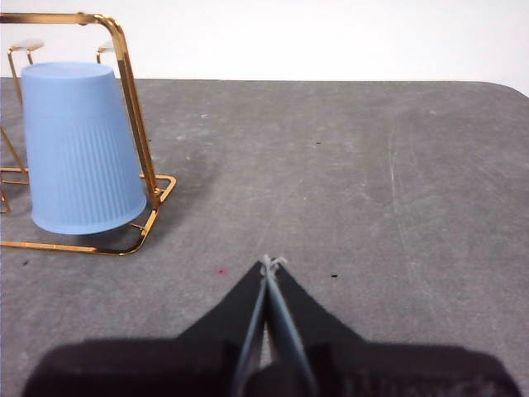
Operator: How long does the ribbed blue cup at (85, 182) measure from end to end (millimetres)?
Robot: I'd guess 119 millimetres.
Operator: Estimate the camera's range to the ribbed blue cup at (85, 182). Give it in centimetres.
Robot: It's about 25.6 centimetres away.
